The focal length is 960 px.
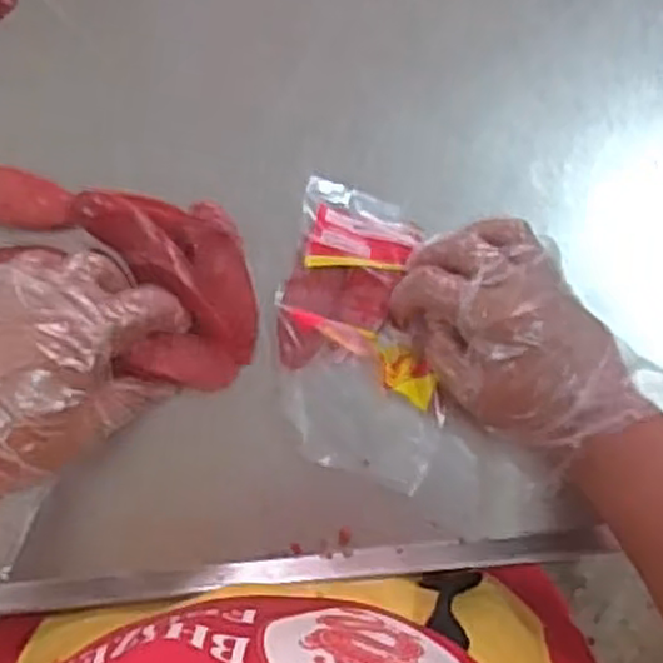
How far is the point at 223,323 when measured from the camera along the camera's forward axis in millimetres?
628

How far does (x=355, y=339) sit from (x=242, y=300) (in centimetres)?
8.7

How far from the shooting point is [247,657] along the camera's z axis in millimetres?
374

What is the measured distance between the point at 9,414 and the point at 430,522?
0.274m

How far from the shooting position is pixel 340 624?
41.5 centimetres

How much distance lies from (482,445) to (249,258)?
0.198 meters

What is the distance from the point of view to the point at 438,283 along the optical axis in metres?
0.583

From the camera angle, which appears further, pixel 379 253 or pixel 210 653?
pixel 379 253

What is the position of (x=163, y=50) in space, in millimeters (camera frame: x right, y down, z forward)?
(-116, -196, 675)

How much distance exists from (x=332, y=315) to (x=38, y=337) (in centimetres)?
18.0

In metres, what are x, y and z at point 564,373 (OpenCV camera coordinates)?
(0.140, 0.025, 0.568)

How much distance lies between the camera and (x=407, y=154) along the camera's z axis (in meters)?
0.638

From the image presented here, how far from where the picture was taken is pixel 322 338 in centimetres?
60.6

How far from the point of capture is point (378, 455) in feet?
2.053

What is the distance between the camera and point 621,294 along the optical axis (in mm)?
635

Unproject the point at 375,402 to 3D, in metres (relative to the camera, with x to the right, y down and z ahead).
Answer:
(0.029, 0.045, 0.620)

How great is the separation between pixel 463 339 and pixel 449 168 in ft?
0.430

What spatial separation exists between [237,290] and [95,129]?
0.153 m

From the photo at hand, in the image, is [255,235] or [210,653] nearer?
[210,653]

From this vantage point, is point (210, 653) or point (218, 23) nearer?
point (210, 653)

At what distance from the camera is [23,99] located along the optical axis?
66.5 centimetres
